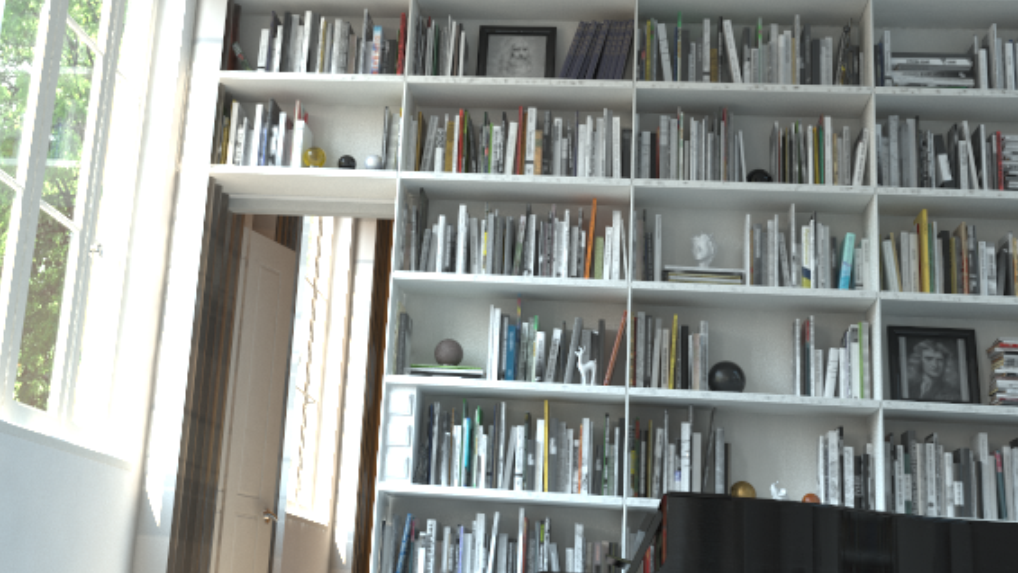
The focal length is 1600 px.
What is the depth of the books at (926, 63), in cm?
589.2
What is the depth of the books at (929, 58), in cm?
590.4
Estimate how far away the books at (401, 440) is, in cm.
566.9
